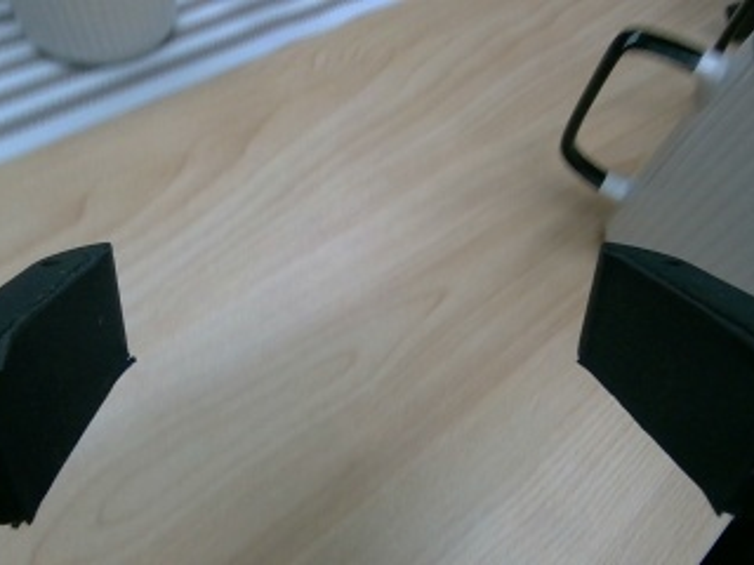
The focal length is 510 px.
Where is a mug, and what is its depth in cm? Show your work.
Pixel: (93, 31)
Edges: (24, 31), (168, 31)
Apparent size = 168 - 24 = 144 px
True size ≈ 7.6 cm
Depth = focal length × true size / apparent size = 510 × 7.6 / 144 = 26.9 cm
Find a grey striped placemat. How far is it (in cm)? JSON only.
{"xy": [1, 100], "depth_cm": 26.6}
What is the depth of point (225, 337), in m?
0.203
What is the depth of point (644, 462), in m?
0.188
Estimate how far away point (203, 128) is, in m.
0.265
